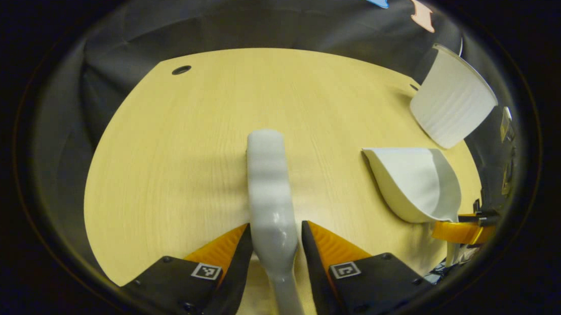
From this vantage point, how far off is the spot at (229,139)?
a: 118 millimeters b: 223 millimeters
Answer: b
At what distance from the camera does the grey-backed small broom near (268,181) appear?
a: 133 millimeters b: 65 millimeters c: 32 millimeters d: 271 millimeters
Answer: a
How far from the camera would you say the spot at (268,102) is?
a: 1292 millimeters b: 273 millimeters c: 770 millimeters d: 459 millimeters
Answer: b
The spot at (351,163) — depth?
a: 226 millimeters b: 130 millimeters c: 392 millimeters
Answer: a
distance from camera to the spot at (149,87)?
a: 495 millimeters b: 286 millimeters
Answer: b
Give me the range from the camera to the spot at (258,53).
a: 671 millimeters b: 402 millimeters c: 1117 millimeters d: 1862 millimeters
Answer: b
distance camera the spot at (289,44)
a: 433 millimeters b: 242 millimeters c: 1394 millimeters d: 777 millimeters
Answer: a
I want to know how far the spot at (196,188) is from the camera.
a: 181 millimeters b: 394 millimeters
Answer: a
